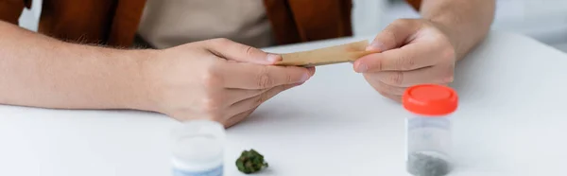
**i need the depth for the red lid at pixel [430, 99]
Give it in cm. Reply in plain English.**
Around 88.5 cm.

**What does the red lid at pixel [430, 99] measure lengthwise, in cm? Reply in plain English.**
4.8 cm, roughly.

